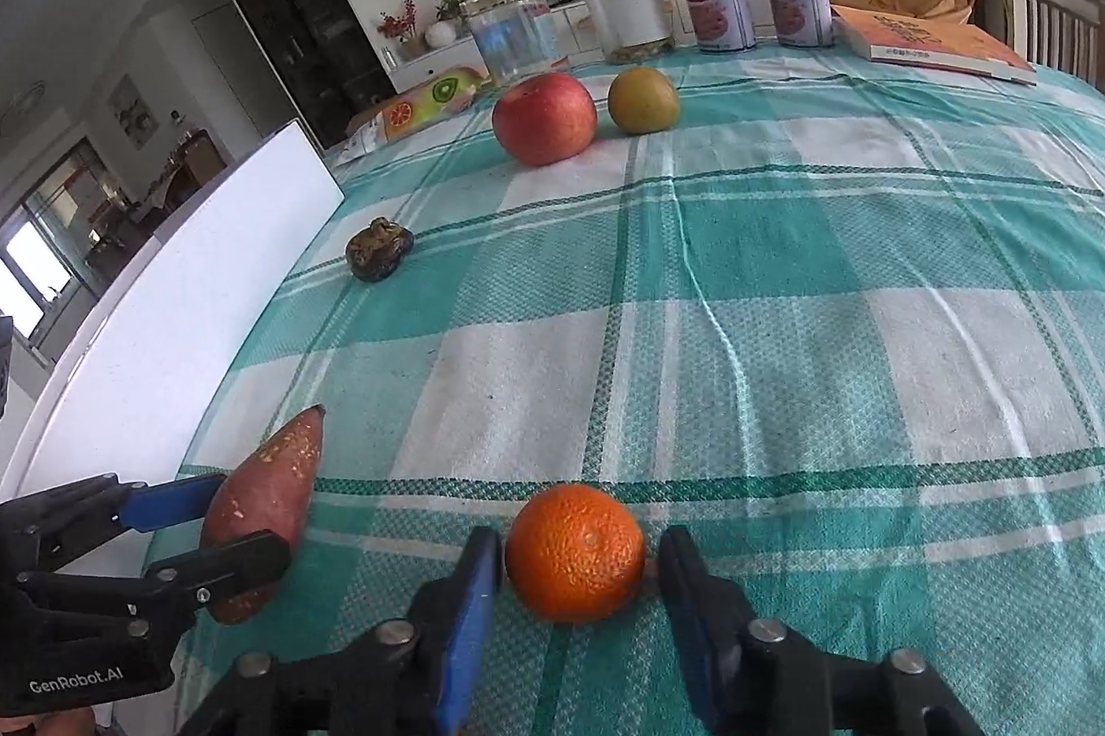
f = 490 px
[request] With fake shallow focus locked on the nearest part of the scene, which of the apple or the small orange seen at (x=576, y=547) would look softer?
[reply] The apple
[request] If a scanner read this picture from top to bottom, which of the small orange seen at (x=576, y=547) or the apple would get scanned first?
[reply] The apple
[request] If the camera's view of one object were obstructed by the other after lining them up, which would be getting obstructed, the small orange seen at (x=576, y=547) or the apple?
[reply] The apple
